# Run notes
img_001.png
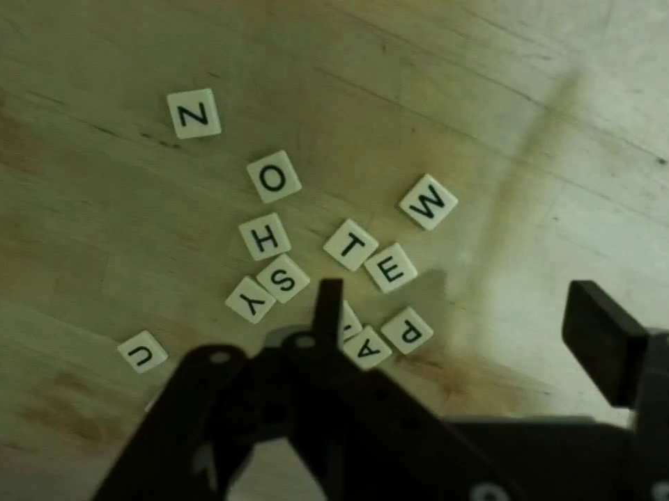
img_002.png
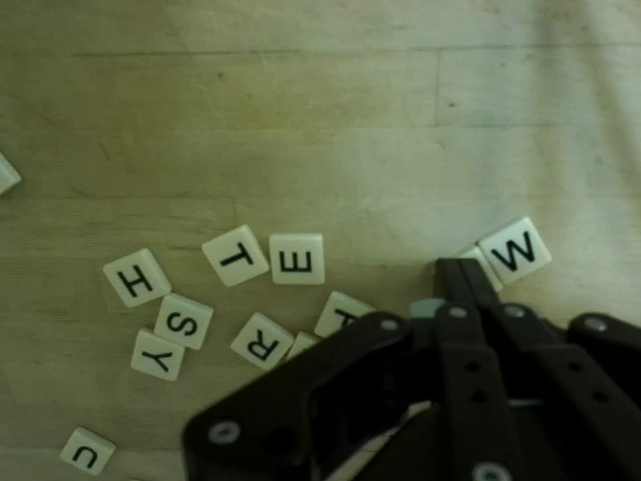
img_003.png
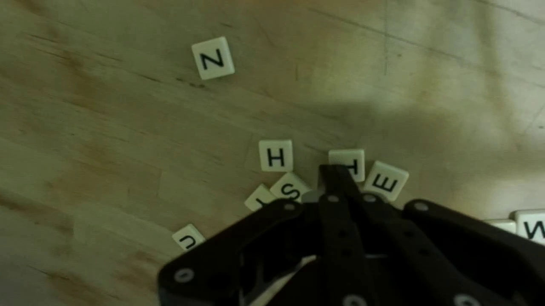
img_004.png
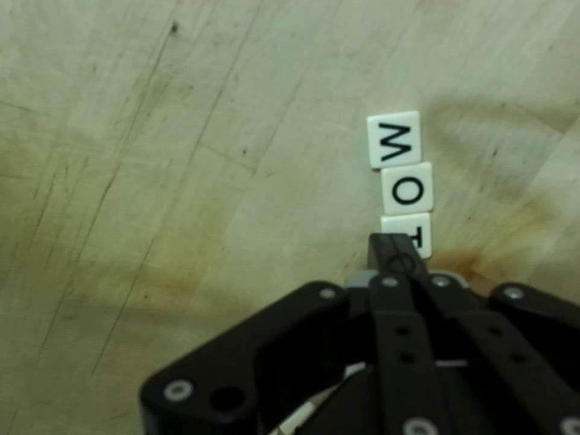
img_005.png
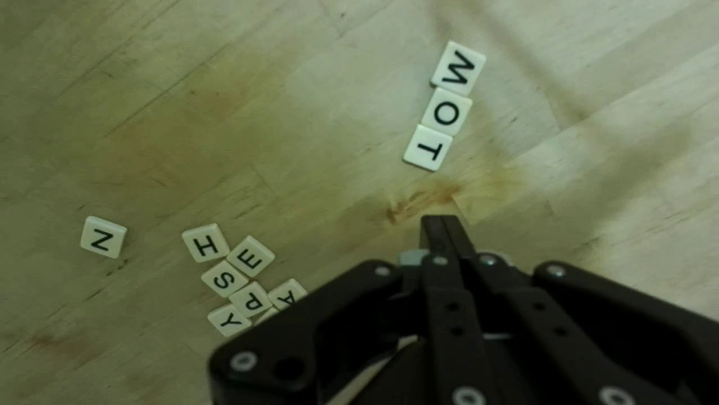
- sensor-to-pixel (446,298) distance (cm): 10.1
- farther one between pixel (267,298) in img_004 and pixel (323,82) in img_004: pixel (267,298) in img_004
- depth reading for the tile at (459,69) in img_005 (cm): 18.3
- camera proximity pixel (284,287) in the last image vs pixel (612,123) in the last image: pixel (612,123) in the last image
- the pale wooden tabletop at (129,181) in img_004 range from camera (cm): 16.9
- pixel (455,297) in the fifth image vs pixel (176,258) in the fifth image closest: pixel (455,297) in the fifth image
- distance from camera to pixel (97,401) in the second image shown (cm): 21.7
